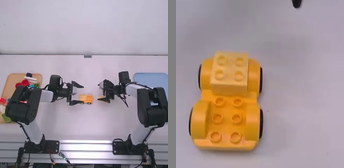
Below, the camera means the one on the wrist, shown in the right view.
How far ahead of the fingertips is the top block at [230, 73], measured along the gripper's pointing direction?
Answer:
around 9 centimetres
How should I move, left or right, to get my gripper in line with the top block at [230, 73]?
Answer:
left
